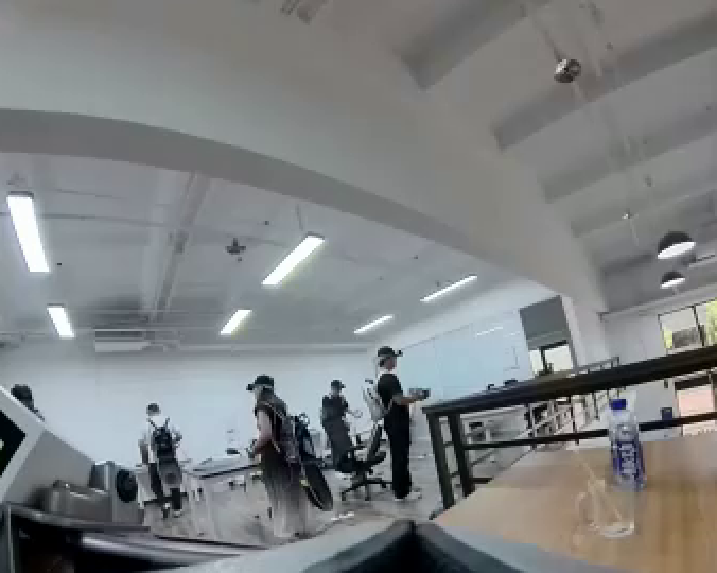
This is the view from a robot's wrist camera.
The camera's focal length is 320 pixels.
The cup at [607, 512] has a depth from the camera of 36.2 cm.
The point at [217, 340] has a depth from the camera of 613.3 cm.
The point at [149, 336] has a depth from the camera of 552.5 cm.
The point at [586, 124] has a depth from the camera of 318.8 cm.
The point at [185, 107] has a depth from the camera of 132.2 cm.
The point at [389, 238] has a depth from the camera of 485.9 cm.
